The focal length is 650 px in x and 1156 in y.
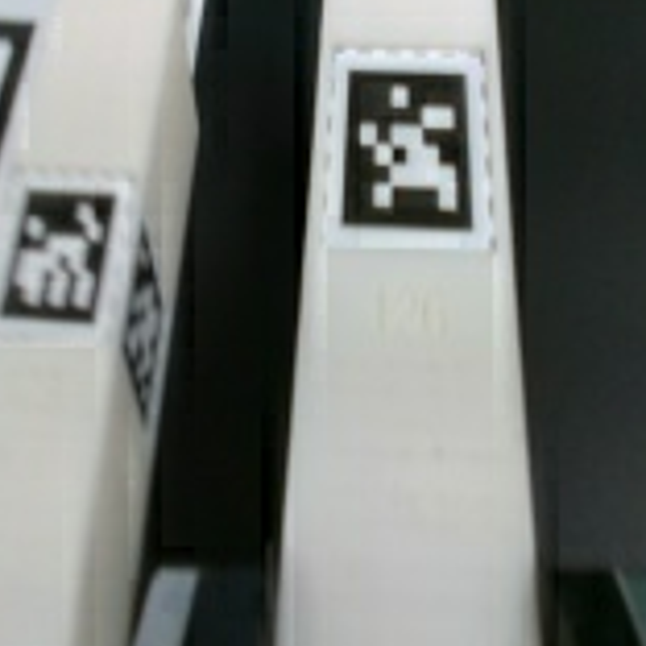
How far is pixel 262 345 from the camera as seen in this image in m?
0.168

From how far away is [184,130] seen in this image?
17.7 cm

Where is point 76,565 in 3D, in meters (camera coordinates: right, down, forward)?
(-0.043, 0.024, 0.118)

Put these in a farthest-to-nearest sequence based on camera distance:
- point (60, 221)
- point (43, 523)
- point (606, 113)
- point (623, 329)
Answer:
point (606, 113) → point (623, 329) → point (60, 221) → point (43, 523)

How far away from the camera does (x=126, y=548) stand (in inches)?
5.57

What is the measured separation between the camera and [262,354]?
0.550ft

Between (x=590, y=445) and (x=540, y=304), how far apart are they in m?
0.025

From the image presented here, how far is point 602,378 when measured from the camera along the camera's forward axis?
0.163 m

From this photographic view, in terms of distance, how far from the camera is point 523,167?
7.35 inches

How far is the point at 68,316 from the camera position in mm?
136

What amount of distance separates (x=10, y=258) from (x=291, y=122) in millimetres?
81

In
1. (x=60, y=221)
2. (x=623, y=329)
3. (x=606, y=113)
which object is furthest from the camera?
(x=606, y=113)

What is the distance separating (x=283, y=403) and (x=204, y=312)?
2.6cm

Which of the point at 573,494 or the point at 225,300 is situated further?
the point at 225,300

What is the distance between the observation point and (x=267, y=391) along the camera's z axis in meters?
0.164

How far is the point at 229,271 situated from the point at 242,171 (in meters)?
0.020

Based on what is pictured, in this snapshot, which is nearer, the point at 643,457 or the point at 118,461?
the point at 118,461

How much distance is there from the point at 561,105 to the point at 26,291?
5.85 inches

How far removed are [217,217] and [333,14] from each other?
6.7 centimetres

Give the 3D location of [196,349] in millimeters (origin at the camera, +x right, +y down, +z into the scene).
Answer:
(-32, 4, 168)

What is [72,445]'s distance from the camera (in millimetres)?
126

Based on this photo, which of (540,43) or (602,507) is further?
(540,43)

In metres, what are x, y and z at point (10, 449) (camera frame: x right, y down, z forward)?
(-0.057, 0.013, 0.126)
